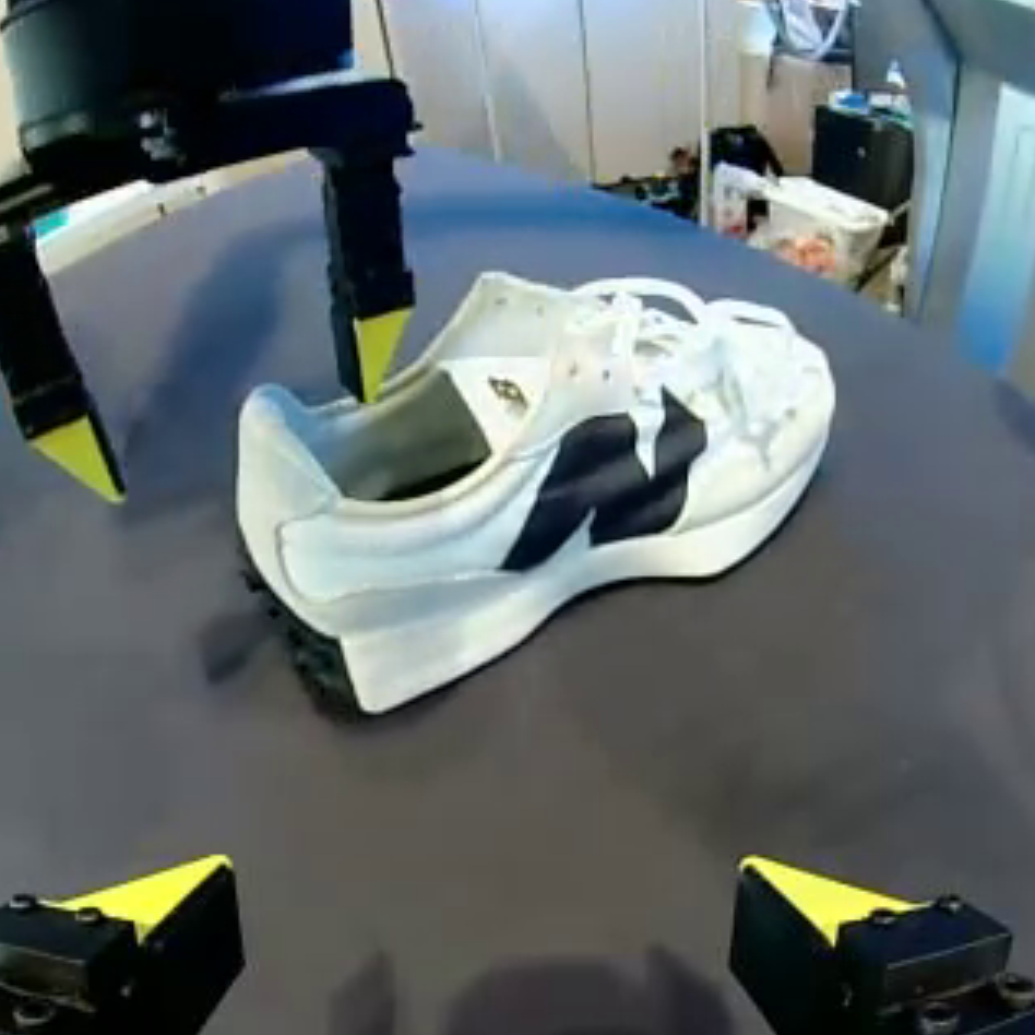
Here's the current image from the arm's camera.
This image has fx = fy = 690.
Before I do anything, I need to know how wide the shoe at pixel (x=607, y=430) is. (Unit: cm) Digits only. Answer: 12.6
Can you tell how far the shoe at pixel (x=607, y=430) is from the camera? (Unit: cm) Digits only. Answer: 23.9
